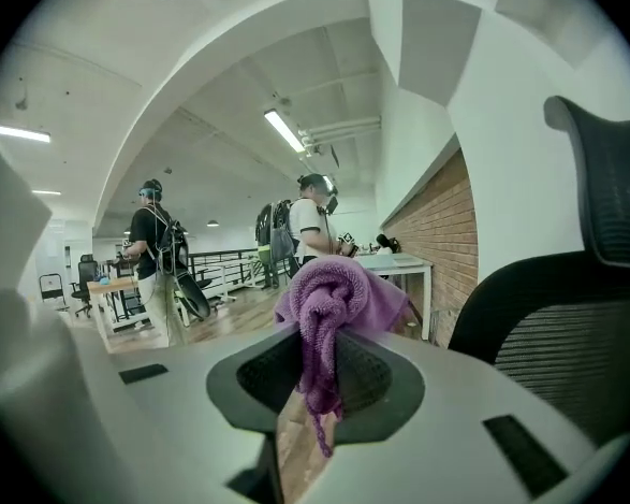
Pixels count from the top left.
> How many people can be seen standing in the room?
Two people.
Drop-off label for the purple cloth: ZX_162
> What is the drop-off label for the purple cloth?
The drop-off label for the purple cloth is ZX_162.
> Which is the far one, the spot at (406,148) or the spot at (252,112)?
The spot at (252,112).
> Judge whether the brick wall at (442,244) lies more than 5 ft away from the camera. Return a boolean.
False
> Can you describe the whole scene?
A gripper holds a purple cloth in the foreground of a bright indoor workspace with white walls, a brick section and ceiling lights. Two people wearing headgear and backpacks stand further back near tables. Dark office chairs are also in view, including one close on the right.
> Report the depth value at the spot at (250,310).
8.8 ft.
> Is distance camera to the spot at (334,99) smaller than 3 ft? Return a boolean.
False
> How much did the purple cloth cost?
Can't tell from the photo.
